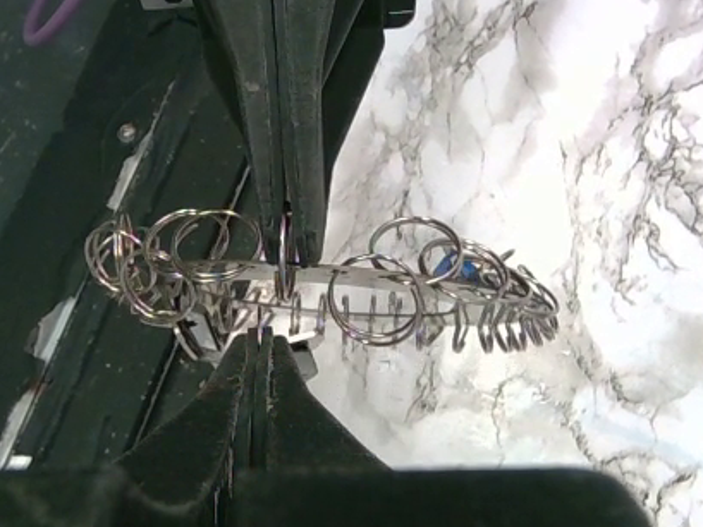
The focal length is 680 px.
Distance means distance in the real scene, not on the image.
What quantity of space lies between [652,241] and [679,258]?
17 millimetres

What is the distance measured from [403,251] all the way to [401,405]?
0.086m

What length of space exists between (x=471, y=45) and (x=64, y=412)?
32.5 cm

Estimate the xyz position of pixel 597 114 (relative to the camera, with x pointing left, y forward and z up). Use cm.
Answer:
(-14.3, 40.8, 8.8)

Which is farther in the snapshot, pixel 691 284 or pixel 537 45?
pixel 537 45

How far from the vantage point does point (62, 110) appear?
41.4 centimetres

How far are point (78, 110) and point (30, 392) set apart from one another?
0.177m

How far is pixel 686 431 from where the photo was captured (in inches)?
13.99

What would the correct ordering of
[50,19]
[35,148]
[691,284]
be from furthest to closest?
[50,19], [35,148], [691,284]

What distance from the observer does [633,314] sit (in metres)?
0.373

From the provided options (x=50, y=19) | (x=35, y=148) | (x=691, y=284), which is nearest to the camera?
(x=691, y=284)

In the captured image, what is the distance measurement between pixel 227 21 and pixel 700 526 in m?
0.335

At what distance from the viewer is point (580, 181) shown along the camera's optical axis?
39.6 cm

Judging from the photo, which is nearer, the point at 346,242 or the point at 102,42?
the point at 346,242

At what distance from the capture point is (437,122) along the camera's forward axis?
1.341 feet

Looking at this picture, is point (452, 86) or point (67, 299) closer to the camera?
point (67, 299)

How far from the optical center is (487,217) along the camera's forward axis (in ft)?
1.283

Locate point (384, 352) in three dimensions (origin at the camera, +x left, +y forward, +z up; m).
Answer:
(-0.017, 0.369, -0.048)

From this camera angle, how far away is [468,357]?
368 millimetres

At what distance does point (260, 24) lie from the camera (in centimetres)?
13.6

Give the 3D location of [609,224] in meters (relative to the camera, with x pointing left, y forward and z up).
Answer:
(-0.142, 0.388, 0.022)

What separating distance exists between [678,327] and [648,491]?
0.285ft

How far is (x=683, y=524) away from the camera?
34.3 cm
